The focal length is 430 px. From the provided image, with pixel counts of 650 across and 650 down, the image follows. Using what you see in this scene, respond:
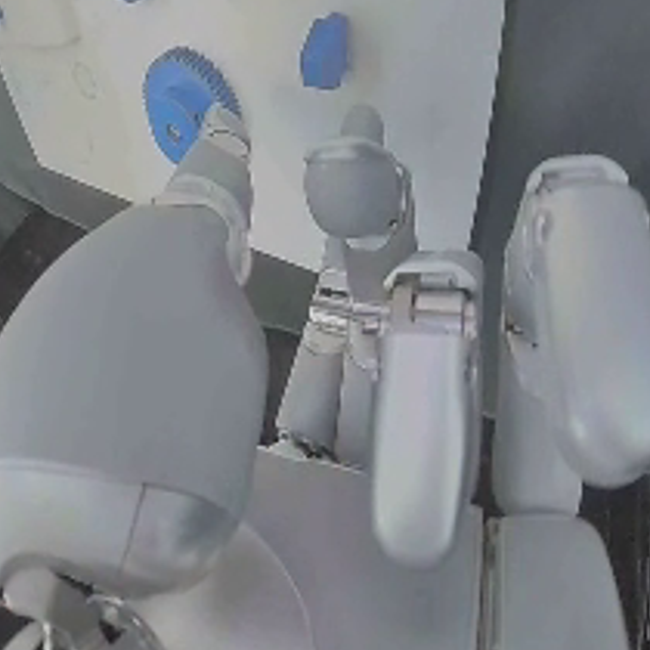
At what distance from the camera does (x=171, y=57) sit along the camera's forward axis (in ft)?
0.58

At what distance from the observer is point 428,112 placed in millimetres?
150

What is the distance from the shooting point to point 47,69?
9.41 inches

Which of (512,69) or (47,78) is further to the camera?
(47,78)

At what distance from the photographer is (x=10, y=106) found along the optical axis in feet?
1.01

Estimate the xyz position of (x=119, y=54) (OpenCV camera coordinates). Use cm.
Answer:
(-11.9, -12.4, 20.0)

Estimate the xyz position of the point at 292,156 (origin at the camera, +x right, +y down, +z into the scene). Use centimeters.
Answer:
(-1.5, -6.5, 19.5)

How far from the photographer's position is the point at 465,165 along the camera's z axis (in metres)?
0.16

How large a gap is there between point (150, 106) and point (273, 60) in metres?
0.08

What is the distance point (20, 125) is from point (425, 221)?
0.39 m

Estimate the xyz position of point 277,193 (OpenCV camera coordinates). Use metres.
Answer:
(-0.025, -0.056, 0.217)

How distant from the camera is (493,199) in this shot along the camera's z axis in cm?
16.9

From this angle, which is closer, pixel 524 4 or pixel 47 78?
pixel 524 4

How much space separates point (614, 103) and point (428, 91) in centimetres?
7.0

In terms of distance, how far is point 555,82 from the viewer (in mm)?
127

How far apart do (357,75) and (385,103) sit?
0.01 m

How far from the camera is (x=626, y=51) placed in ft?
0.36

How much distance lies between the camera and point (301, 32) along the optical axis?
0.15m

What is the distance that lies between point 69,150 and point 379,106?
0.28 meters

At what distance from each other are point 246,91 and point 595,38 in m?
0.15
